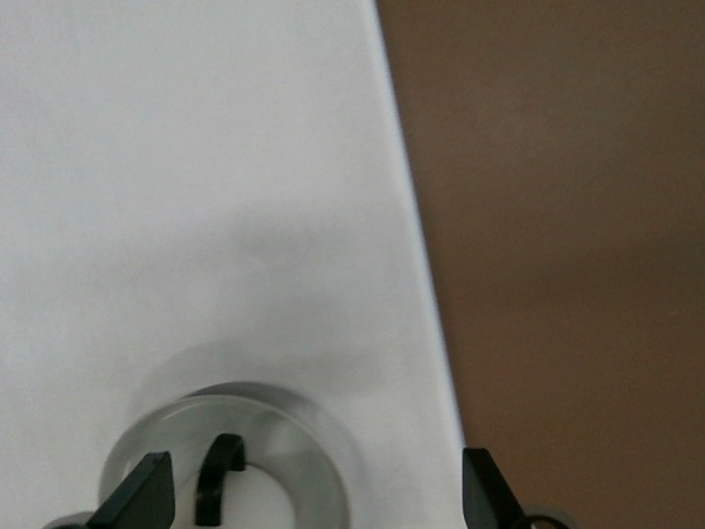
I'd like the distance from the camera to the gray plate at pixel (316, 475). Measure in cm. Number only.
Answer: 34.8
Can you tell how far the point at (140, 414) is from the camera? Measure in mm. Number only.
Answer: 355
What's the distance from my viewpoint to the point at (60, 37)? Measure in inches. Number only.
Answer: 12.6
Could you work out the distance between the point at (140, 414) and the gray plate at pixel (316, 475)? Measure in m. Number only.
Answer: 0.137
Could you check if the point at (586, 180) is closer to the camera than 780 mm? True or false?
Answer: True.
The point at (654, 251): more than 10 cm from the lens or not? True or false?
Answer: True.
